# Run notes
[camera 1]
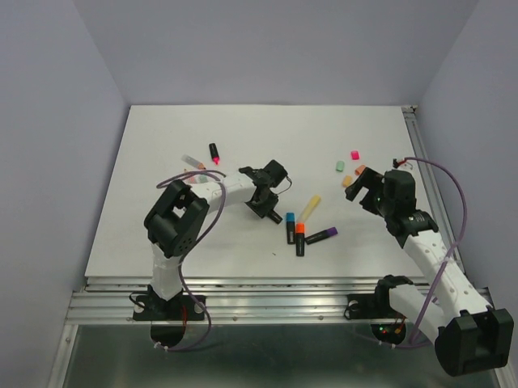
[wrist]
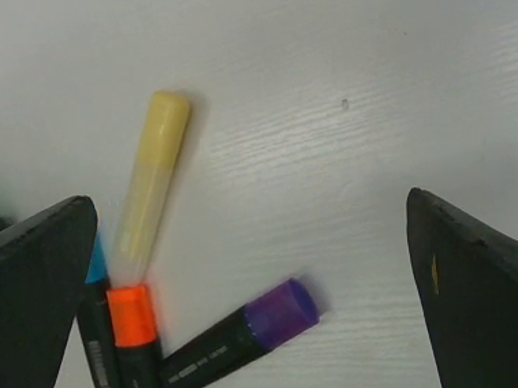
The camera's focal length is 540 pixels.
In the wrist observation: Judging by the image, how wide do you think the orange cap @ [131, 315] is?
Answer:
2.6 cm.
